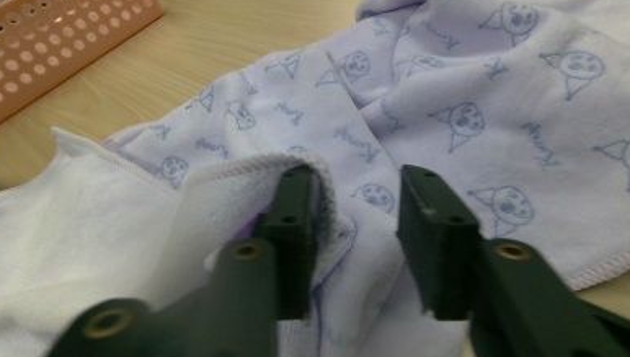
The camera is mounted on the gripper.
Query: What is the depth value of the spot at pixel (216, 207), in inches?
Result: around 4.9in
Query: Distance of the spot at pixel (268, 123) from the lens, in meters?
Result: around 0.222m
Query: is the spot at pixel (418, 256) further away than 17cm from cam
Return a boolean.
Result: false
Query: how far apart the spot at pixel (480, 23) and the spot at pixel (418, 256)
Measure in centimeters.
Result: around 16.7cm
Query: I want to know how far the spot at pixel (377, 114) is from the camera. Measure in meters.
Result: around 0.207m
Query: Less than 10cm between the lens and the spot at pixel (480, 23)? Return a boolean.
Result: false
